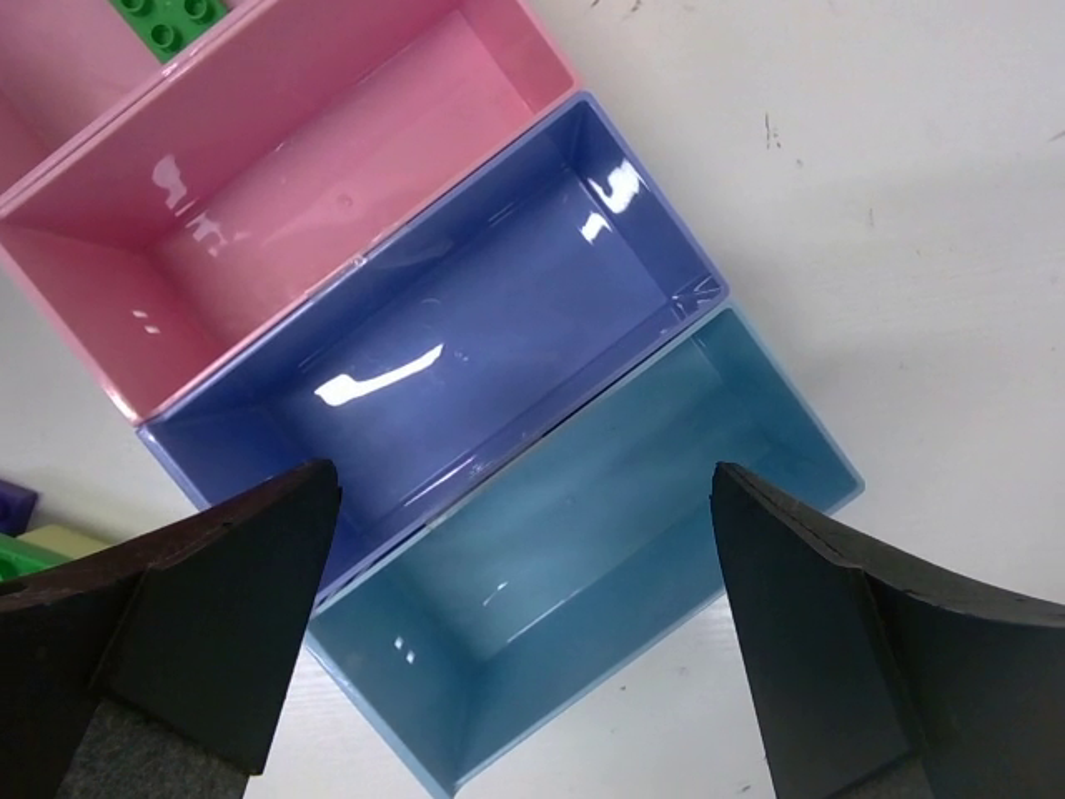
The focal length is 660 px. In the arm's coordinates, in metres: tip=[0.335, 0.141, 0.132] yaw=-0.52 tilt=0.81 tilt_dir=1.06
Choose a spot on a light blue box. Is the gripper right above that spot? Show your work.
Light blue box: at (633, 550)
Spot straight below the gripper: (529, 449)
Error right in the picture ≈ 0.040 m
Error up in the picture ≈ -0.052 m
Picture right, in the arm's axes = (cos(yaw), sin(yaw)) = (cos(-0.52), sin(-0.52)) = (0.868, -0.497)
Picture up, in the arm's axes = (-sin(yaw), cos(yaw)) = (0.497, 0.868)
Move = error right · picture right + error up · picture up = 0.040 · (0.868, -0.497) + (-0.052) · (0.497, 0.868) = (0.009, -0.065) m
Goal = tip + move = (0.335, 0.141) + (0.009, -0.065) = (0.344, 0.076) m
Length of the move = √(0.009² + (-0.065)²) = 0.066 m
Lined up (within 0.02 m)? 0.066 ≥ 0.02, so no
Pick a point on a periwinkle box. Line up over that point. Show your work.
Periwinkle box: at (450, 317)
Spot straight below the gripper: (529, 449)
Error right in the picture ≈ -0.034 m
Error up in the picture ≈ 0.044 m
Picture right, in the arm's axes = (cos(yaw), sin(yaw)) = (cos(-0.52), sin(-0.52)) = (0.868, -0.497)
Picture up, in the arm's axes = (-sin(yaw), cos(yaw)) = (0.497, 0.868)
Move = error right · picture right + error up · picture up = -0.034 · (0.868, -0.497) + 0.044 · (0.497, 0.868) = (-0.008, 0.055) m
Goal = tip + move = (0.335, 0.141) + (-0.008, 0.055) = (0.327, 0.196) m
Length of the move = √((-0.008)² + 0.055²) = 0.056 m
Lined up before the move (within 0.02 m)? 0.056 ≥ 0.02, so no
